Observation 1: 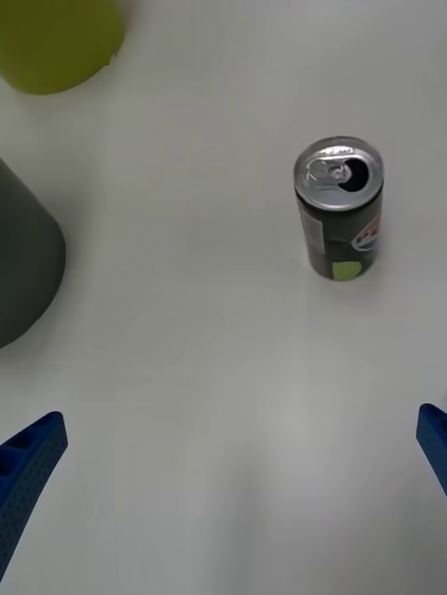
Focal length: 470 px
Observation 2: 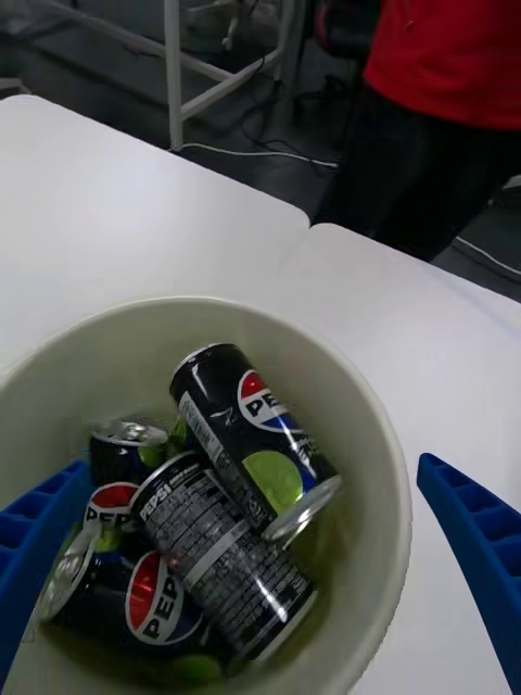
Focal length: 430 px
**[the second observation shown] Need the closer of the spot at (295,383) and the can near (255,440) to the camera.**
can near (255,440)

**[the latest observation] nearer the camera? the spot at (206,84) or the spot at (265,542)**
spot at (265,542)

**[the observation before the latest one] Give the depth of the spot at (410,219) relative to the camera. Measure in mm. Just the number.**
355

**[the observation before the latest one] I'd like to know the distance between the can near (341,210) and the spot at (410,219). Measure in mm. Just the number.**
121

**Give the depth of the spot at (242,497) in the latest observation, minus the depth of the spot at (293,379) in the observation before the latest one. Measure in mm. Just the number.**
-118

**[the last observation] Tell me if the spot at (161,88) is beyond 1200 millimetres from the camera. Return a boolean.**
true

